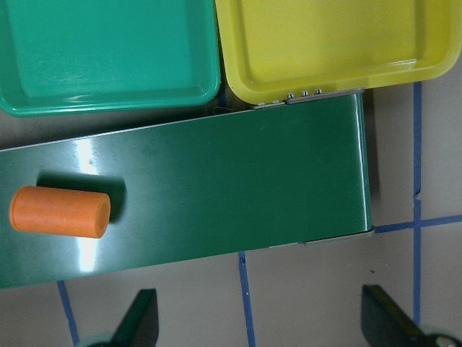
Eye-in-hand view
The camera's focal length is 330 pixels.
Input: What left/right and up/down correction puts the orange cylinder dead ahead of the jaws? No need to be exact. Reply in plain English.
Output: Go 20 centimetres left and 1 centimetre up.
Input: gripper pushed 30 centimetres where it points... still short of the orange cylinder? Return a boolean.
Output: false
